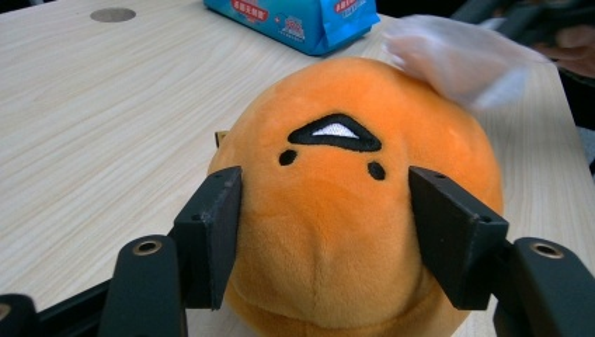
1. Give a pixel on a pale wooden desk, and its distance along the optical axis in centimeters.
[90, 114], 23.3 cm
2. Which sits in front relative to the camera, the surface at [380, 79] or the surface at [449, 195]?
The surface at [449, 195]
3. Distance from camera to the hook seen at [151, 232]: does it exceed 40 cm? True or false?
This image doesn't seem to have a hook in it.
